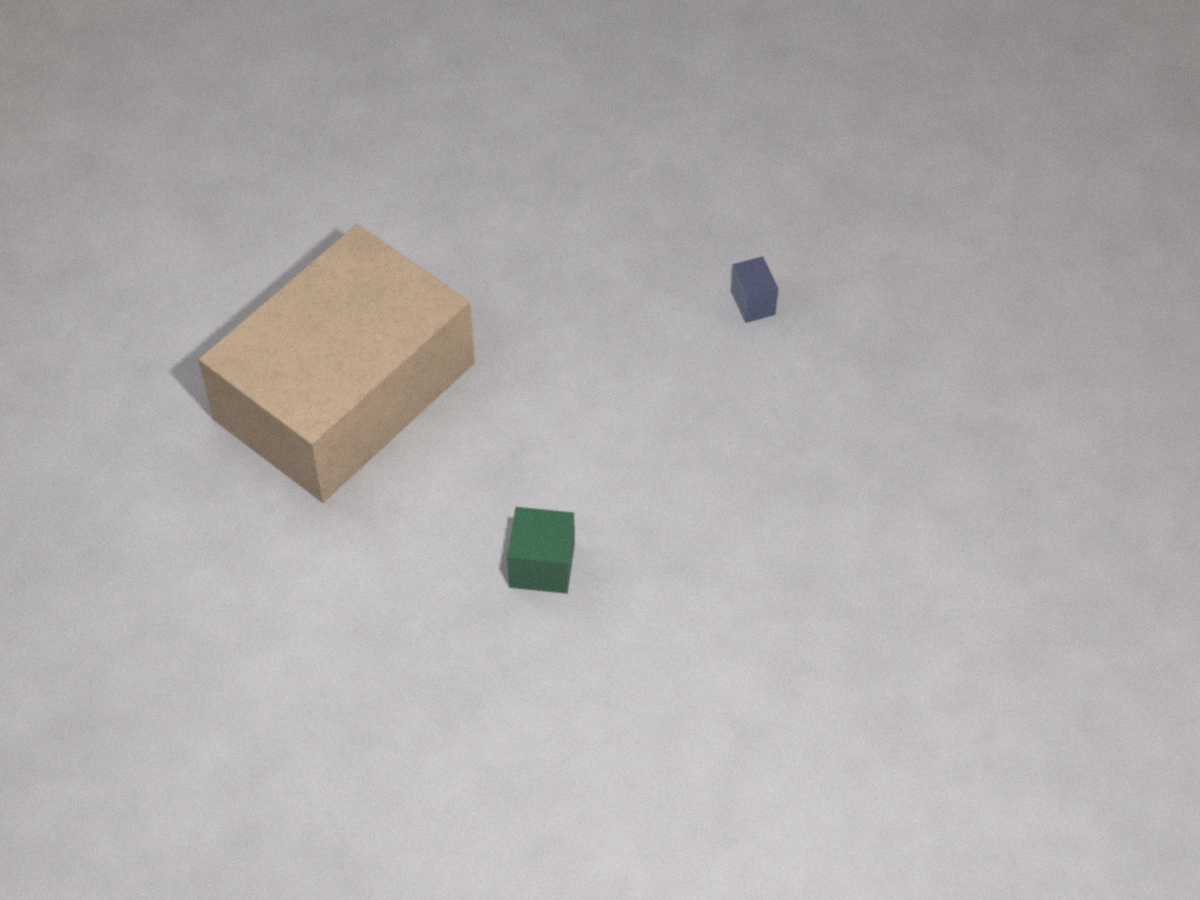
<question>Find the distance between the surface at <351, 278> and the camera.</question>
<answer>Approximately 2.00 m.</answer>
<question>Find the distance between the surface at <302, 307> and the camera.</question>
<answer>Approximately 1.98 m.</answer>
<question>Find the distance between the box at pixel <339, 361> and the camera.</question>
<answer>Approximately 1.95 m.</answer>
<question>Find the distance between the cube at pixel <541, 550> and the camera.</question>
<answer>Approximately 1.89 m.</answer>
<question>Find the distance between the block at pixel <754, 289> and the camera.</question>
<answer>Approximately 2.06 m.</answer>
